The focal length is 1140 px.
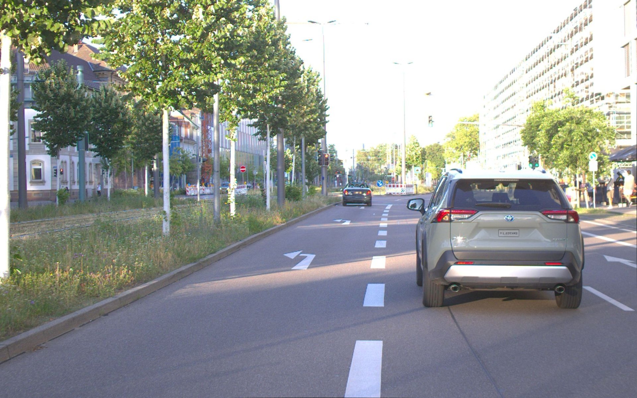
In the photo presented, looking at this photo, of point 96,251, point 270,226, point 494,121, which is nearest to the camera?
point 96,251

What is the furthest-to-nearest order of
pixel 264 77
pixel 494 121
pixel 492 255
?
1. pixel 494 121
2. pixel 264 77
3. pixel 492 255

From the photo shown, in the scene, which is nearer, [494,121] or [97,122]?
[97,122]

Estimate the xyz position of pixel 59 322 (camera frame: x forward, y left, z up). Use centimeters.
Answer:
(1097, 247, -123)

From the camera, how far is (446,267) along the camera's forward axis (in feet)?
40.4

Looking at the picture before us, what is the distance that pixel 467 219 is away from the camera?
1214 centimetres

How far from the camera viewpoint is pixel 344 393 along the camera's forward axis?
8051mm

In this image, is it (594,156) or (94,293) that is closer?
(94,293)

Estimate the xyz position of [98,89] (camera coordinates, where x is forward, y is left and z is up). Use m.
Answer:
(54.45, 10.46, 5.01)

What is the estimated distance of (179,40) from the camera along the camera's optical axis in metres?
22.4

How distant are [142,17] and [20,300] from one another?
1189 cm

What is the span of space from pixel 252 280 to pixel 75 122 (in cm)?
3838

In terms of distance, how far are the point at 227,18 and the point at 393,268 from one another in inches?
270

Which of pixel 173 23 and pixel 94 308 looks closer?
pixel 94 308

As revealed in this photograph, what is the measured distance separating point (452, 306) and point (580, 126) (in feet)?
145

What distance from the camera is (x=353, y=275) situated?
1805cm

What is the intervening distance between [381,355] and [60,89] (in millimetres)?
45435

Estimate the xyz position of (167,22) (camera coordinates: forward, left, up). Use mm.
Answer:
(22706, 2981, 3424)

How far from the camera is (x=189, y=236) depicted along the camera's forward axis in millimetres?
23022

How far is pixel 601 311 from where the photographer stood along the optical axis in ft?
43.5

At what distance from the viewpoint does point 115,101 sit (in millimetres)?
63380

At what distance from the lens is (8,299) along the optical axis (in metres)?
10.7

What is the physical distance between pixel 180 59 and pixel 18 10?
35.2ft
